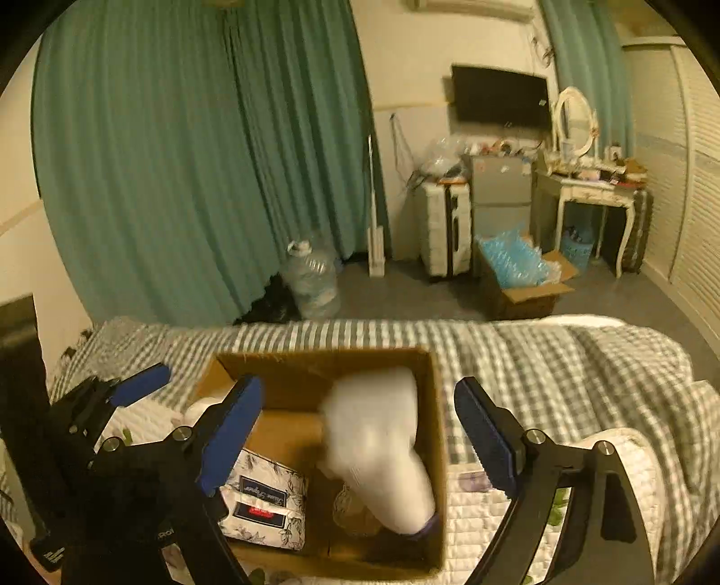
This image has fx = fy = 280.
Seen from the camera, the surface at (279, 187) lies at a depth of 1.92 m.
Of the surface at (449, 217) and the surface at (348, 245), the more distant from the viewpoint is the surface at (348, 245).
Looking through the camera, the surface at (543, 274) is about 1.19 m away.
